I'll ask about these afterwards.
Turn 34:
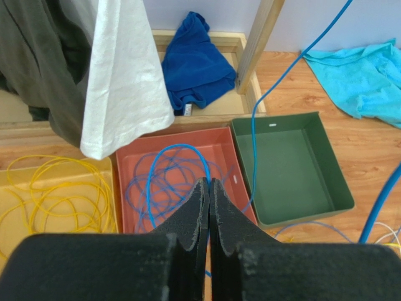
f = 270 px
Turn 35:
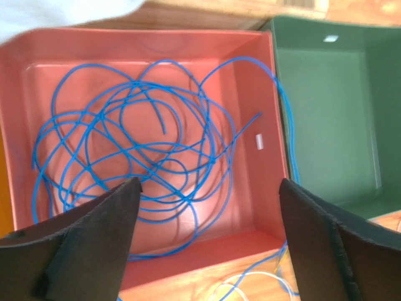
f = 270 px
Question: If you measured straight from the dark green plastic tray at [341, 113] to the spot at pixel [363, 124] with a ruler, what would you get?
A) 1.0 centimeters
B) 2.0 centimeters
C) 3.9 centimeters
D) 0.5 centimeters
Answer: C

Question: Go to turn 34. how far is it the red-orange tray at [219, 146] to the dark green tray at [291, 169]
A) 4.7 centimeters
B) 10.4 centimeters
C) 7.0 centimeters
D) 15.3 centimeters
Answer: D

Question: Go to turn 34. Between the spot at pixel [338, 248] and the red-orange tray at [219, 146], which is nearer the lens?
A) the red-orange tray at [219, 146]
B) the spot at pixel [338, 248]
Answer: B

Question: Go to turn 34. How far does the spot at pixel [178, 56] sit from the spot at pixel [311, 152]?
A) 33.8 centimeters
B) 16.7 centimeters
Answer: A

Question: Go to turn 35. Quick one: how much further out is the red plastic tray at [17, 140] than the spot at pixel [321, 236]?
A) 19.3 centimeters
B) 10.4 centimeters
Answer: B

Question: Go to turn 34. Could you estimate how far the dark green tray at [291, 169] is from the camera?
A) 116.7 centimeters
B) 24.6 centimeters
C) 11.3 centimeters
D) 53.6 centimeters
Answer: D

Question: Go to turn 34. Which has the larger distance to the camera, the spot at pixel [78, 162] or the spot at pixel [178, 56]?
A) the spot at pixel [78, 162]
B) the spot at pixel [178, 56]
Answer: B

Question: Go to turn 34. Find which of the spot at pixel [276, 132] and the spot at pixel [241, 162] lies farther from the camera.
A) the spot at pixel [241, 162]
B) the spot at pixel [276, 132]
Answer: B

